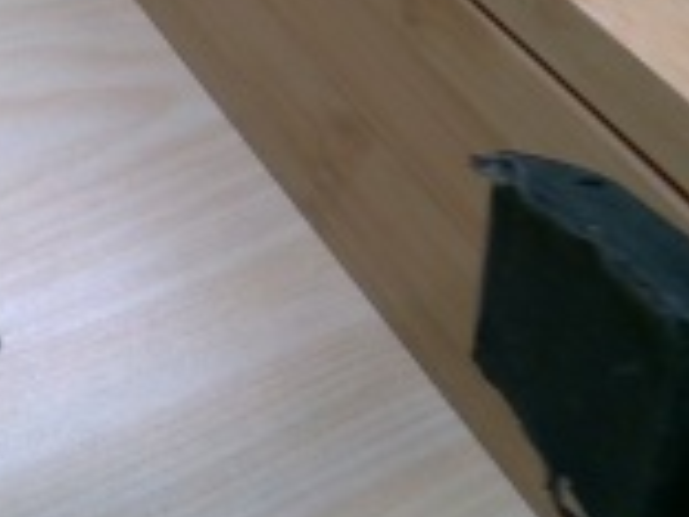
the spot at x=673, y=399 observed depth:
7.9 cm
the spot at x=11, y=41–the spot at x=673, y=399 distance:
19.5 cm
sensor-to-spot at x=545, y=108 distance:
15.3 cm
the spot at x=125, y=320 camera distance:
19.2 cm
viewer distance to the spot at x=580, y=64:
14.5 cm
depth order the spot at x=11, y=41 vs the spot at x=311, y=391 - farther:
the spot at x=11, y=41
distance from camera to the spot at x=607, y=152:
14.8 cm
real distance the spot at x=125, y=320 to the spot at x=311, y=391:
3.9 cm
